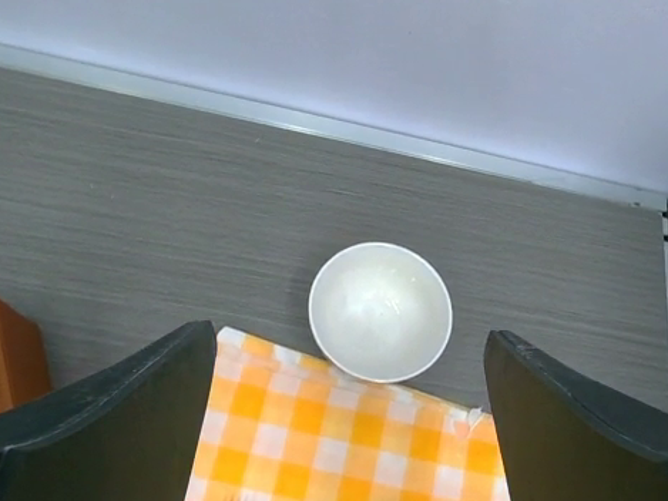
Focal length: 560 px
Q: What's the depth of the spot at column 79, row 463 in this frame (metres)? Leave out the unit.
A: 0.080
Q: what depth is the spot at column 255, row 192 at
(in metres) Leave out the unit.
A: 0.540
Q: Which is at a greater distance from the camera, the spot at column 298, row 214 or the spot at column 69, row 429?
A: spot at column 298, row 214
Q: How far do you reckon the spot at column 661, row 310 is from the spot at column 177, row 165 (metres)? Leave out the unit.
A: 0.498
